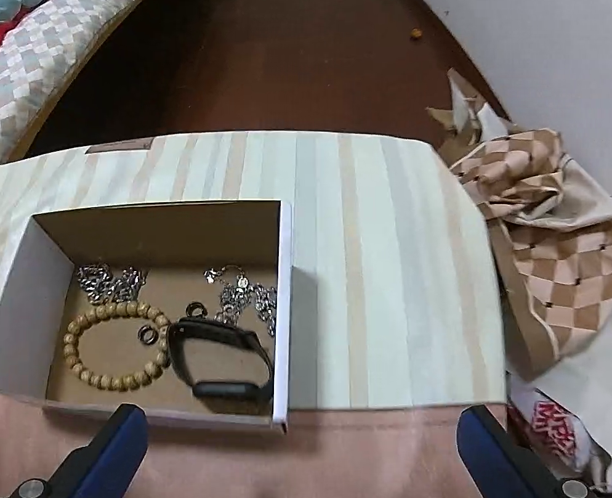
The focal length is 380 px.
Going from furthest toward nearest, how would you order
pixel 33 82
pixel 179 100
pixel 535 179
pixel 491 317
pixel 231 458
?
pixel 179 100, pixel 535 179, pixel 33 82, pixel 491 317, pixel 231 458

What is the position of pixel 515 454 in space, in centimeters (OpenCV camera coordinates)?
(5.3, 4.9, 7.3)

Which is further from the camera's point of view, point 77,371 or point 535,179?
point 535,179

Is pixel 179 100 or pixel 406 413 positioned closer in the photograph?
pixel 406 413

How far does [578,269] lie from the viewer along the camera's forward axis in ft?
1.704

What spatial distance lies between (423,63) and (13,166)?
1.334 metres

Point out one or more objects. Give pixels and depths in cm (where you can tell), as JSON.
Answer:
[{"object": "counter", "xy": [385, 264], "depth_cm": 26.3}, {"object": "open cardboard box", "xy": [21, 277], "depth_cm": 18.8}, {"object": "tan beaded bracelet", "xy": [117, 344]}, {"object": "black band", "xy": [221, 363]}]

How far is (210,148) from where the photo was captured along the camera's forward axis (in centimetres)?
32.4

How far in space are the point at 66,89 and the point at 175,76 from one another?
67.5 centimetres

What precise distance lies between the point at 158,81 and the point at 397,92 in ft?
2.588

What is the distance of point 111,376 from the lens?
21.0 centimetres

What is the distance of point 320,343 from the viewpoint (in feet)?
0.763

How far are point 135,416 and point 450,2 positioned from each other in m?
1.684

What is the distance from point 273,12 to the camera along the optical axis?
4.817 feet

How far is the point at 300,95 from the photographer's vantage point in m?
1.091

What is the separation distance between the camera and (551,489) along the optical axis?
59mm

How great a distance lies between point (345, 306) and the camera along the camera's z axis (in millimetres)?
246

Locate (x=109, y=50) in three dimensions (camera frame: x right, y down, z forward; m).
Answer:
(-0.823, -0.885, 1.316)
